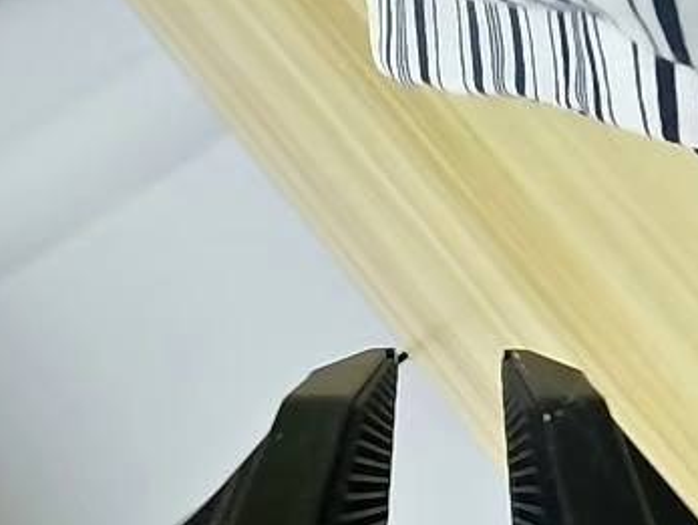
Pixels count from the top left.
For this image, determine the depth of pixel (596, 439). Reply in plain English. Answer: The range from the camera to pixel (596, 439) is 6.0 centimeters.
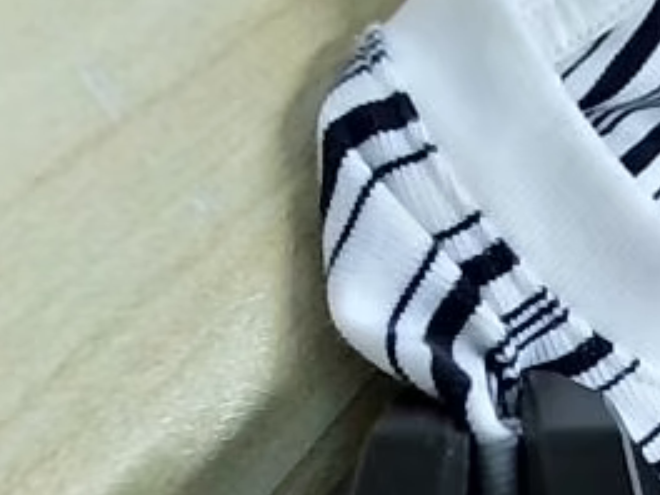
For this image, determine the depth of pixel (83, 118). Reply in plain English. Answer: The range from the camera to pixel (83, 118) is 9.7 centimeters.
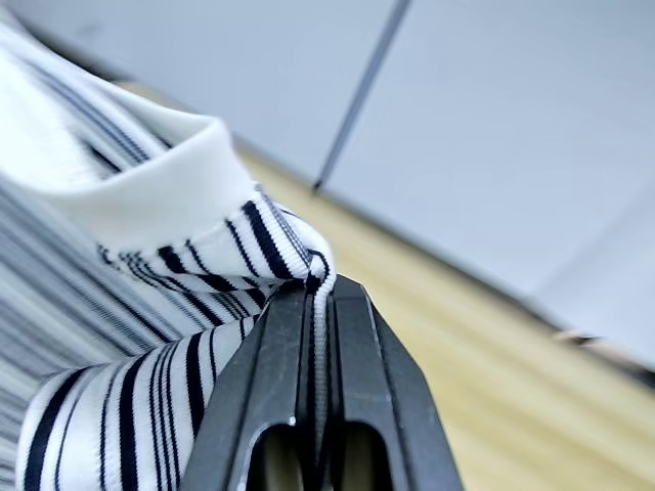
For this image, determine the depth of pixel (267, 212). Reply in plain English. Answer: The range from the camera to pixel (267, 212) is 7.8 centimeters.
